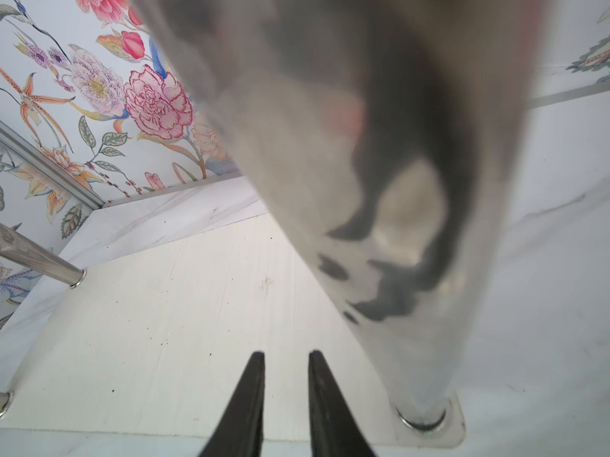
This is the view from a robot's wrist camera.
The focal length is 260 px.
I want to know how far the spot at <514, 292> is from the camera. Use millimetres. 227 mm
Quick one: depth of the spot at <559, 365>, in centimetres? 19.5 cm
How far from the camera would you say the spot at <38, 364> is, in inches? 12.1 in
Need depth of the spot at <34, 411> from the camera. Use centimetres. 27.2 cm
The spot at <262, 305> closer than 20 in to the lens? yes
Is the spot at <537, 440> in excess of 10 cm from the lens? yes
